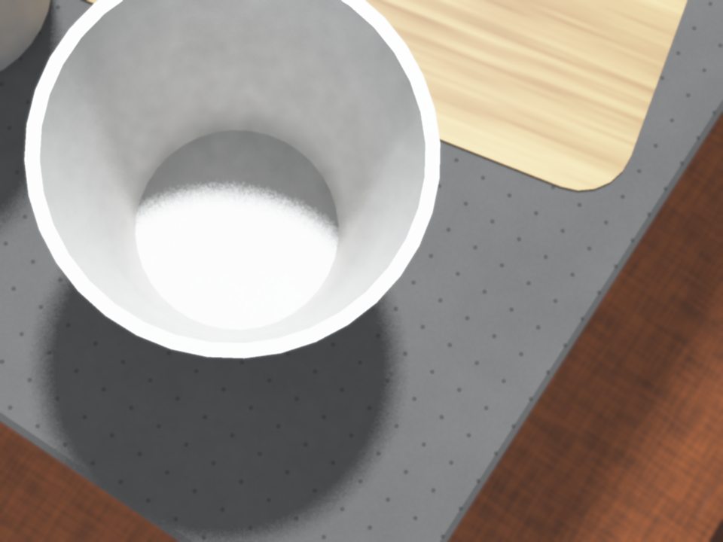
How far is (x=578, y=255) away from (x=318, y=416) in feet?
0.282

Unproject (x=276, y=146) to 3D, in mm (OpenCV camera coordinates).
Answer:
(-24, -35, 424)

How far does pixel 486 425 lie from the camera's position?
421 millimetres

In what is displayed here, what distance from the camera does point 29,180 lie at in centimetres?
32.0

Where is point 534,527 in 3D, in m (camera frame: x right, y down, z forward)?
(0.146, 0.217, 1.294)

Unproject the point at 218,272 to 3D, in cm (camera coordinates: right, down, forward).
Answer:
(-3.9, 0.0, 41.7)

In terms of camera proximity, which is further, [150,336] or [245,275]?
[245,275]

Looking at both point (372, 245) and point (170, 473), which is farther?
point (170, 473)

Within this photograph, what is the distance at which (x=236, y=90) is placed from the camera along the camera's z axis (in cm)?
39.6

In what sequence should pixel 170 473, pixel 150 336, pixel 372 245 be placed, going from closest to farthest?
1. pixel 150 336
2. pixel 372 245
3. pixel 170 473

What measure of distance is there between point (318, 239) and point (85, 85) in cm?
9.9

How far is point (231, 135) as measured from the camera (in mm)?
423

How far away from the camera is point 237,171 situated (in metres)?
0.422

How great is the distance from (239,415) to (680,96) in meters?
0.155

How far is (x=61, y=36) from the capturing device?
16.84 inches

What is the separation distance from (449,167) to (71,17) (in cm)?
11.4

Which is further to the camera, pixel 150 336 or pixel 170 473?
pixel 170 473

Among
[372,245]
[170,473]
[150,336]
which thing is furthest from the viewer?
[170,473]

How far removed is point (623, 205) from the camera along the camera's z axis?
433mm

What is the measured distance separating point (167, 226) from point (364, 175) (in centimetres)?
6.4

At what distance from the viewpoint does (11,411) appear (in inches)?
16.22

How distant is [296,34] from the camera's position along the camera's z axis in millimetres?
357

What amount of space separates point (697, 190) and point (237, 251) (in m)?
0.988
